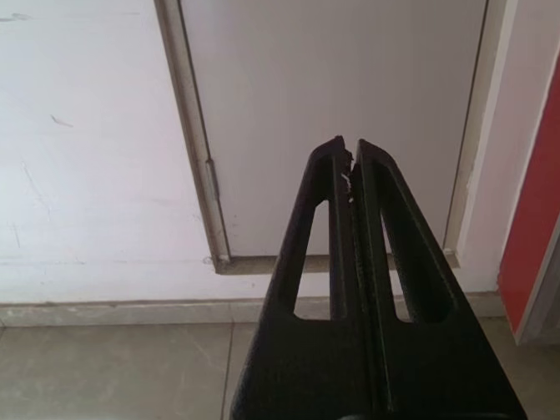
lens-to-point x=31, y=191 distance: 1157 mm
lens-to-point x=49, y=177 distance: 1128 mm
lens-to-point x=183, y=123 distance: 1019 mm
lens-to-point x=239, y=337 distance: 1379 mm
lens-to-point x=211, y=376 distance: 1315 mm
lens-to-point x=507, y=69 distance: 903 mm
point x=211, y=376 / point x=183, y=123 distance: 631 mm
